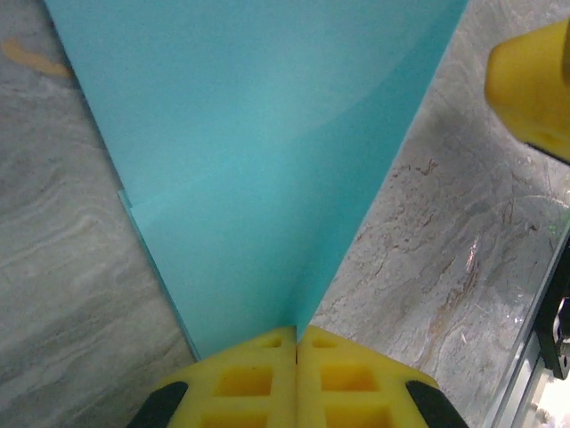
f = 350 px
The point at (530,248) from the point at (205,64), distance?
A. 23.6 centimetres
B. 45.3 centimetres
A
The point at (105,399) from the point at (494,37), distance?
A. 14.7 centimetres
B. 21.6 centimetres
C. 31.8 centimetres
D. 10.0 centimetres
B
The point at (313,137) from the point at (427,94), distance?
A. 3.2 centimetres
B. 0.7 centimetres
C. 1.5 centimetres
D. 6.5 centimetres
D
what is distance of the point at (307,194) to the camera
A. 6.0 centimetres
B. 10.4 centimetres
B
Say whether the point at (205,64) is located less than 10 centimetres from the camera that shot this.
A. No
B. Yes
B
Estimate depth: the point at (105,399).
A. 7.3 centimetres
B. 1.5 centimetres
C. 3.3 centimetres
A
